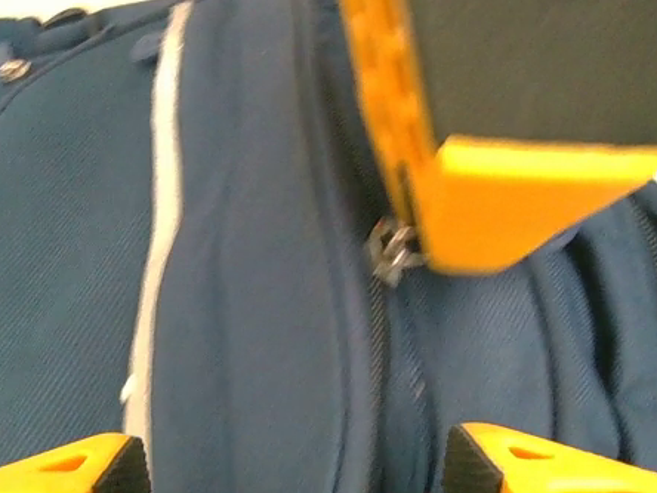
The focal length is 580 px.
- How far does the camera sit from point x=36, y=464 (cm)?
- ~7.6 cm
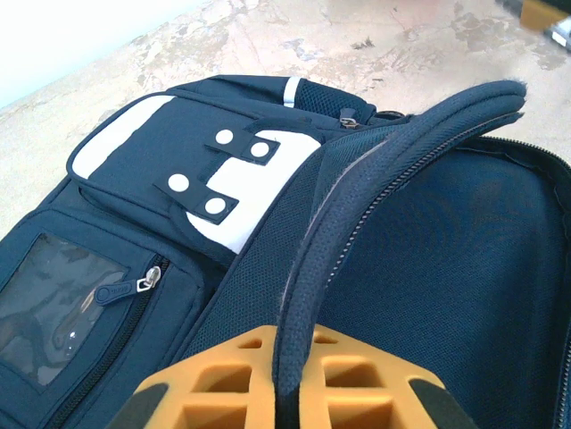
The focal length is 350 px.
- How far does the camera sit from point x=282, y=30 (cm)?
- ~50.6 cm
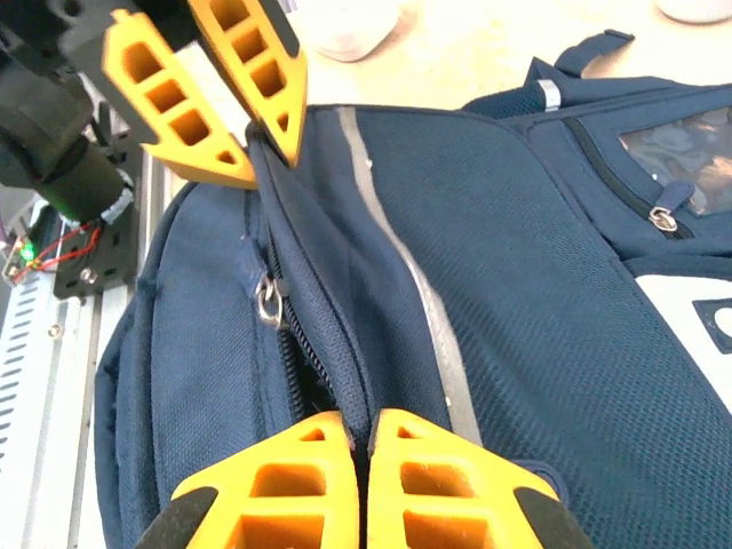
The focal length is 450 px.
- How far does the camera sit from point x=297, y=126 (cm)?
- ~15.2 cm
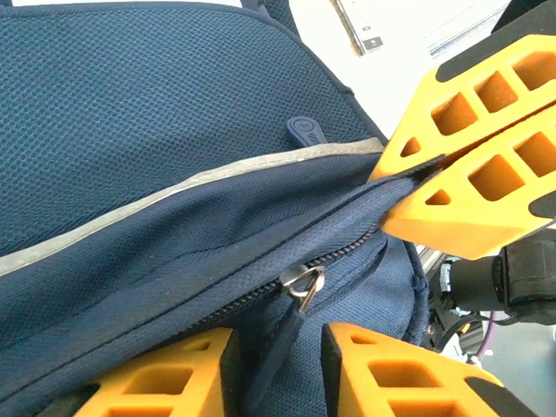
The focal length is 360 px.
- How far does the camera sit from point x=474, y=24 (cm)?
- ~73.1 cm
